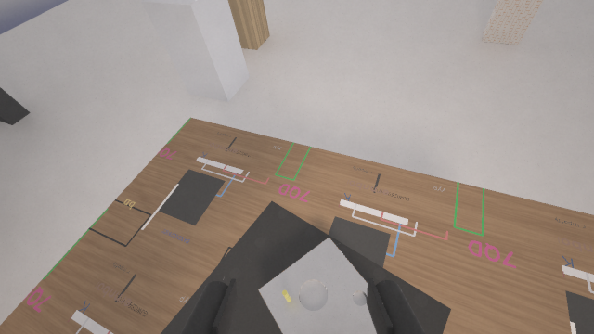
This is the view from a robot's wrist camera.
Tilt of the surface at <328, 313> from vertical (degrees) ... 90°
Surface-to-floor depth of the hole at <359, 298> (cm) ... 1 centimeter
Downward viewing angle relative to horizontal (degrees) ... 52°
